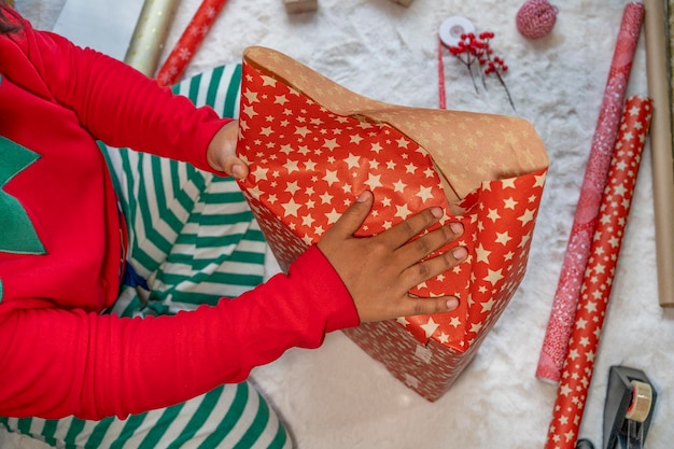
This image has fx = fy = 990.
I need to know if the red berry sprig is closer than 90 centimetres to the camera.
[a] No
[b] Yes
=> [a] No
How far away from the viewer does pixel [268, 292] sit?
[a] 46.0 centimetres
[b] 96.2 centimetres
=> [b] 96.2 centimetres
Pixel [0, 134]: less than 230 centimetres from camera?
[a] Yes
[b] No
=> [a] Yes
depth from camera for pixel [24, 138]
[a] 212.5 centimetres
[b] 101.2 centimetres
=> [b] 101.2 centimetres
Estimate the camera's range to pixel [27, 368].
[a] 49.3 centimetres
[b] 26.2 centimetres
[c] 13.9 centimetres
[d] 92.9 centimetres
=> [d] 92.9 centimetres
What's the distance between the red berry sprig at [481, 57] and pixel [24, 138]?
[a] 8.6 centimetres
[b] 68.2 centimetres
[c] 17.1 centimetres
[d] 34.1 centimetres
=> [b] 68.2 centimetres
